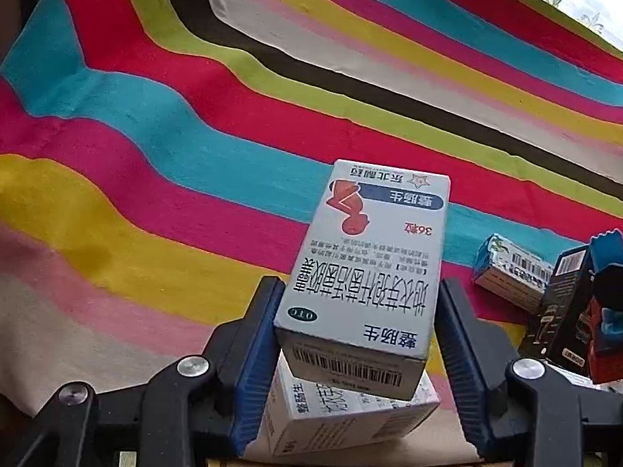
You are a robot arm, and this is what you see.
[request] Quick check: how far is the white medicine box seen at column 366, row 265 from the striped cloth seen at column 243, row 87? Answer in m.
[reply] 0.274
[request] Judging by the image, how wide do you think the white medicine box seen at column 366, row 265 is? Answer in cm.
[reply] 3.9
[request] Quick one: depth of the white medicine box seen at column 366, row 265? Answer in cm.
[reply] 11.1
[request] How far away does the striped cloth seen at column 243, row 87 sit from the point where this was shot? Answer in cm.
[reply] 34.6
